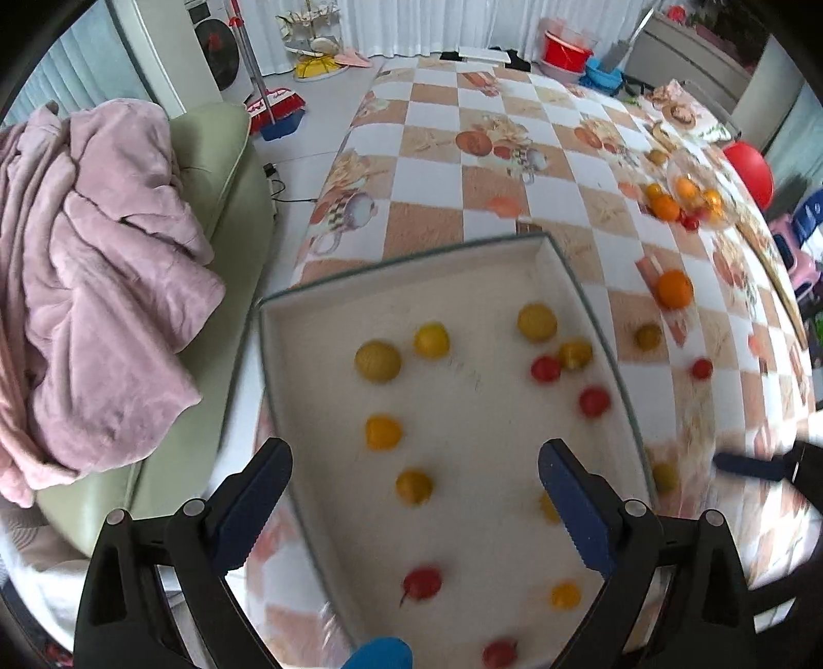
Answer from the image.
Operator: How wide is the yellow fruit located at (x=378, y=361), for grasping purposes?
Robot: 2.7 cm
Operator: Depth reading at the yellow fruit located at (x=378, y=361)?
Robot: 18.4 cm
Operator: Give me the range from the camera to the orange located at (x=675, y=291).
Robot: 20.1 cm
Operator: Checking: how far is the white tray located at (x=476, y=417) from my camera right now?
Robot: 19.3 cm
